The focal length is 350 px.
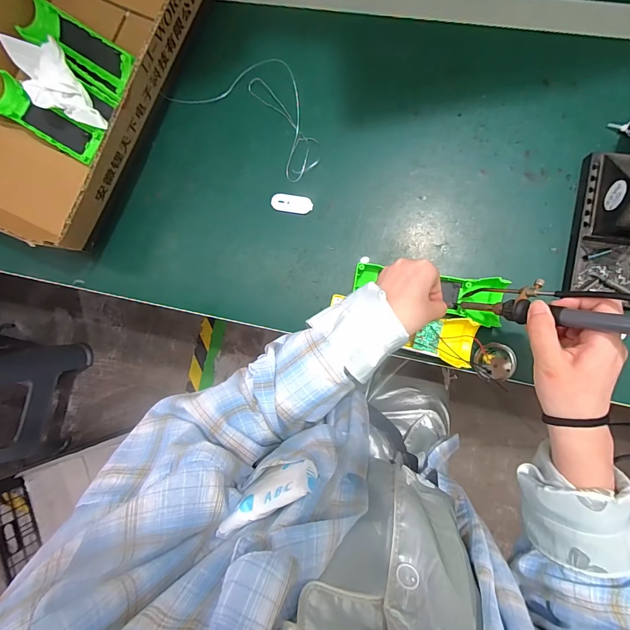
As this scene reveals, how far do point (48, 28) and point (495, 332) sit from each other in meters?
0.654

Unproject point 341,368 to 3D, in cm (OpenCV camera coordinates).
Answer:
(2.4, 4.6, 30.2)

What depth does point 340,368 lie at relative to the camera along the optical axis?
0.991ft

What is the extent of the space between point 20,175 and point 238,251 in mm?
304

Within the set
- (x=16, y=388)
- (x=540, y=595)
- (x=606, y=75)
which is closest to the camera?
(x=540, y=595)

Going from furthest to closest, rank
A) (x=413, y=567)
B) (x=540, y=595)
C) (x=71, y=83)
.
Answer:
1. (x=71, y=83)
2. (x=540, y=595)
3. (x=413, y=567)

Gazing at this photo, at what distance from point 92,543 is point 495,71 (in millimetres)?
557

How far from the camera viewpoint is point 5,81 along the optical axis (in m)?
0.462

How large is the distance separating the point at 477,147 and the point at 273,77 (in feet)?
0.851

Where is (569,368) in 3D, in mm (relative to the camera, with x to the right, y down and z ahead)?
(196, 41, 264)

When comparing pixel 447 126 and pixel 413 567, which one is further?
pixel 447 126

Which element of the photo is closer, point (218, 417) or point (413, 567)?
point (413, 567)

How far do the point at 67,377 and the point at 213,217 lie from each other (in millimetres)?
1070

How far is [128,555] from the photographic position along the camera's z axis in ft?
0.611

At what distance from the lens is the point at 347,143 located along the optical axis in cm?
42.6

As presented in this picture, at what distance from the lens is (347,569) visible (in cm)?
23.9

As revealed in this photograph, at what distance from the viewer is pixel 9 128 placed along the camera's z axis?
474 mm

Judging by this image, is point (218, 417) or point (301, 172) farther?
point (301, 172)

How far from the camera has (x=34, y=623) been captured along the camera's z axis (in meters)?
0.151

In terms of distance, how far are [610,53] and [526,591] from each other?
0.559 m

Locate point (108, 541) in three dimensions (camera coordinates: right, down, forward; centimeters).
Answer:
(-10.9, 12.1, 19.0)

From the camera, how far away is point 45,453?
3.954 ft

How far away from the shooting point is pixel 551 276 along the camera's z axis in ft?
1.249
